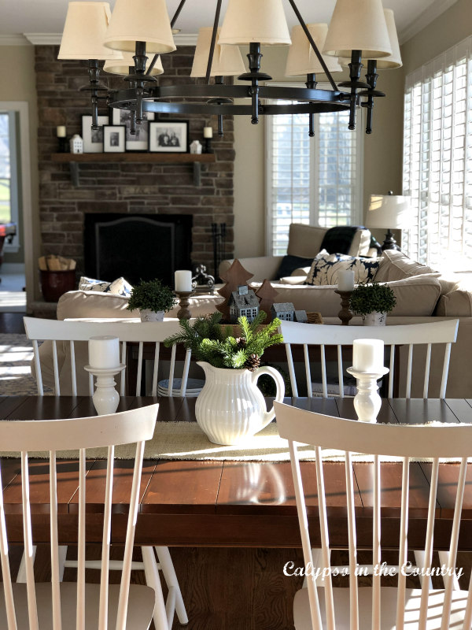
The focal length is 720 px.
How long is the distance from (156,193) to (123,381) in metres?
5.62

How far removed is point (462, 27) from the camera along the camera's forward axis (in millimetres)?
5387

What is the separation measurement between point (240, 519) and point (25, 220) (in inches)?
277

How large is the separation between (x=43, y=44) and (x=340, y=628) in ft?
24.2

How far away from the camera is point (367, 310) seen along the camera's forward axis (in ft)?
11.0

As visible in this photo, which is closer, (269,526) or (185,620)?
(269,526)

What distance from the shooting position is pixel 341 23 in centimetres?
196

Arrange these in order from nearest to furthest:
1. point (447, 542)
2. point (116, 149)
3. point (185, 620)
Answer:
1. point (447, 542)
2. point (185, 620)
3. point (116, 149)

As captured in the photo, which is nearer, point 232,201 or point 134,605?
point 134,605

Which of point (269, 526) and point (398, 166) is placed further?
point (398, 166)

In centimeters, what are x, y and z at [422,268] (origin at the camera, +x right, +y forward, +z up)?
(107, 413, 27)

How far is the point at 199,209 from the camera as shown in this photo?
784 centimetres

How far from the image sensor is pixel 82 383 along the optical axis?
11.8 ft

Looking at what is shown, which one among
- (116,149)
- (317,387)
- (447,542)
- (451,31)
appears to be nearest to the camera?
(447,542)

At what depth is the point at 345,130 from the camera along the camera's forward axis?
25.8 ft

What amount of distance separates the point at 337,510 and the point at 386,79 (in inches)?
278

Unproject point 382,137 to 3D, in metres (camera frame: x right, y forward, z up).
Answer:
(1.59, 7.79, 1.92)

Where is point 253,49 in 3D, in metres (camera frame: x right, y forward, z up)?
(0.05, 1.87, 0.69)

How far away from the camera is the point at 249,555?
8.75 ft

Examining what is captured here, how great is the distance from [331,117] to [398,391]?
5.23 metres

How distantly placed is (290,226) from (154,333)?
208 inches

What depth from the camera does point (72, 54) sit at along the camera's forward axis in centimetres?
228

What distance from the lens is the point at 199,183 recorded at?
25.5 feet
